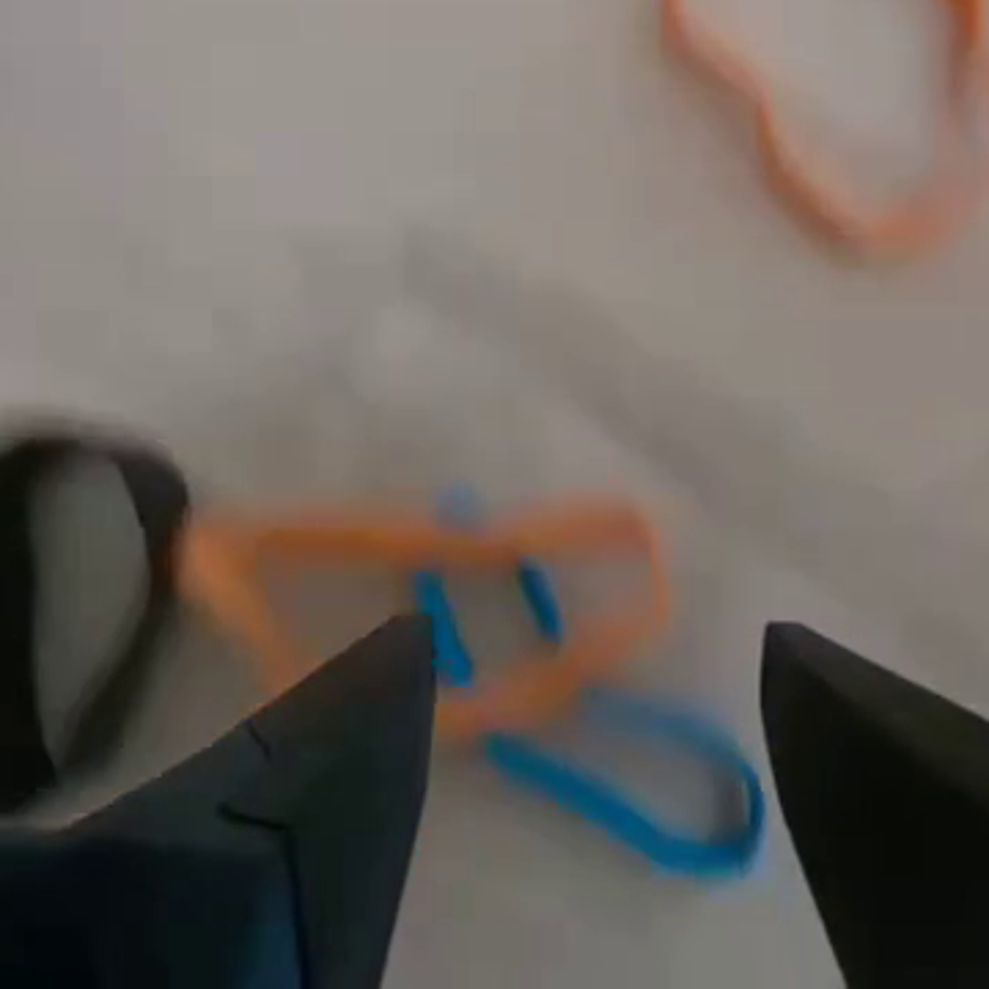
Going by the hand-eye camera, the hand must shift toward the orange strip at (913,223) up.
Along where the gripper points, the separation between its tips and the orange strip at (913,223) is 0.058 metres.
